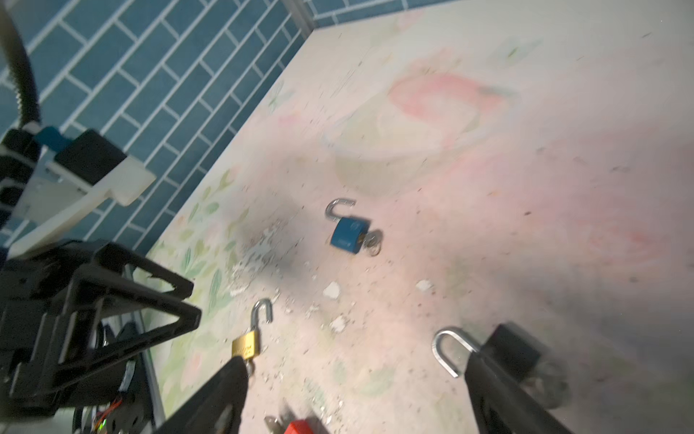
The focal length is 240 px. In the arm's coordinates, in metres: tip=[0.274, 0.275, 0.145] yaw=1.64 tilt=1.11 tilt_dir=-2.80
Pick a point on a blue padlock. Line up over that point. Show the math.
Blue padlock: pixel (350, 232)
Going straight down, the gripper lands at: (430, 381)
Offset right in the image ≈ -0.060 m
Offset up in the image ≈ 0.135 m
Image right, in the arm's axes = (cos(yaw), sin(yaw)) = (cos(1.64), sin(1.64)) = (-0.069, 0.998)
Image up, in the arm's axes = (-sin(yaw), cos(yaw)) = (-0.998, -0.069)
Move = offset right * image right + offset up * image up = -0.060 * (-0.069, 0.998) + 0.135 * (-0.998, -0.069) = (-0.131, -0.069) m
Goal = tip + move = (0.274, 0.275) + (-0.131, -0.069) = (0.143, 0.206) m
Length of the move = sqrt((-0.131)^2 + (-0.069)^2) = 0.148 m
Lined up already (within 0.02 m)? 0.148 >= 0.02, so no
